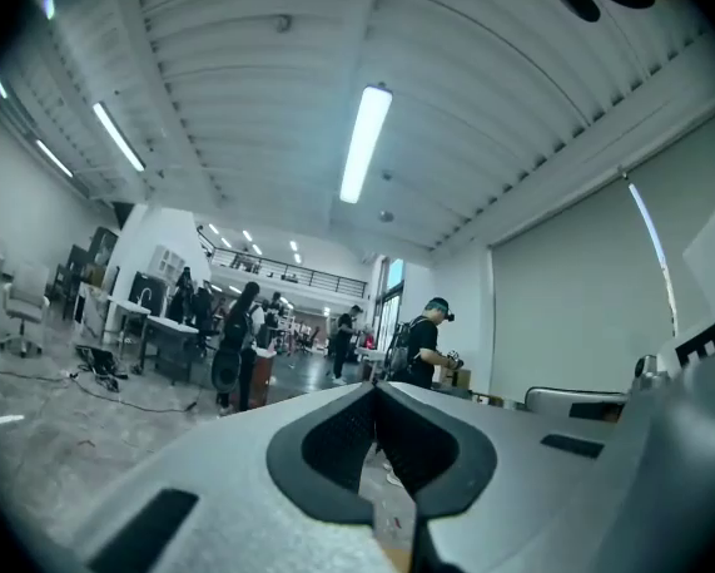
Question: Identify whichever of point (456, 208) and the tube lamp seen at (365, 143) lies farther from the camera. Not visible? Then just say "skip".
Answer: point (456, 208)

Question: Please report the distance between the lens and point (534, 340). Use feet. Just the number.
Answer: 4.4

Question: which is nearer, point (432, 119) or point (466, 153)
Answer: point (432, 119)

